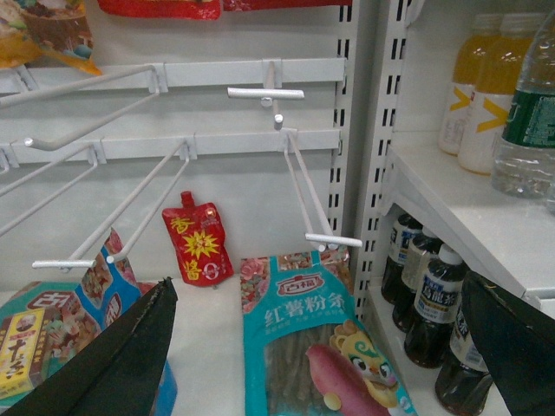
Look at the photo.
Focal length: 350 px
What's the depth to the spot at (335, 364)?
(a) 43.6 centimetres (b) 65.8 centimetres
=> (a) 43.6 centimetres
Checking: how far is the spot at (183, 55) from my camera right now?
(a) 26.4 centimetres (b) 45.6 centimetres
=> (b) 45.6 centimetres
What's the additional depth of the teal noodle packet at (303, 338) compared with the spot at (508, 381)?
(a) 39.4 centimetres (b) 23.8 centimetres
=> (a) 39.4 centimetres
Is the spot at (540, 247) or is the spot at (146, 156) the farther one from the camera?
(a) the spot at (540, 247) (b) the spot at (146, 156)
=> (b) the spot at (146, 156)
